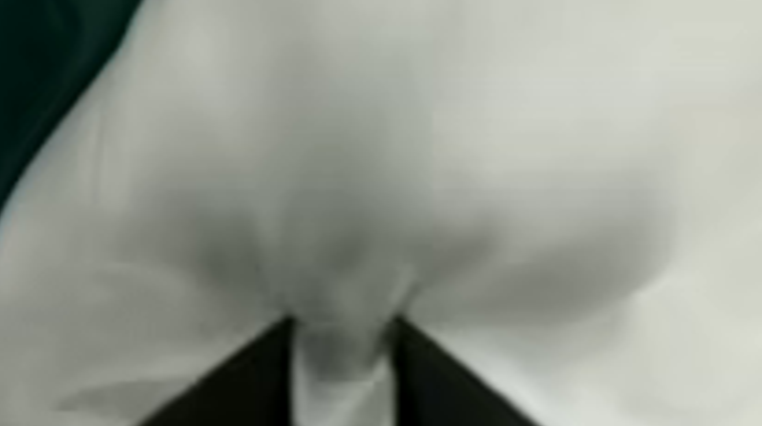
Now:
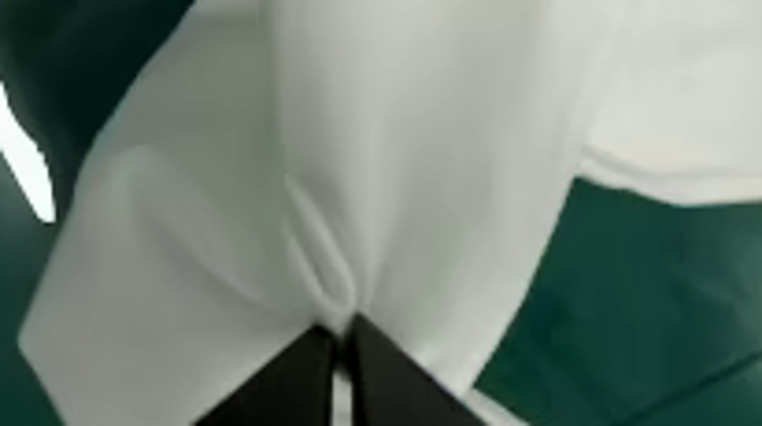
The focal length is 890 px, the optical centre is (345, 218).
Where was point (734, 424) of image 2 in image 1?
out of view
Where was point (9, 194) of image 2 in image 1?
out of view
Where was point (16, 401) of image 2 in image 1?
out of view
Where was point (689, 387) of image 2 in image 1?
out of view
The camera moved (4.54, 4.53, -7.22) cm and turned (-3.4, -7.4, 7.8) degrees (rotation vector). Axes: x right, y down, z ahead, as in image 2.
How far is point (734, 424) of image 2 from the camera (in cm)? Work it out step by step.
Match in image 1: out of view, so can't triangulate
Depth by eye ≈ 42.8 cm
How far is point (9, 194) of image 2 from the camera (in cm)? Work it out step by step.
Match in image 1: out of view, so can't triangulate
Depth by eye ≈ 28.5 cm
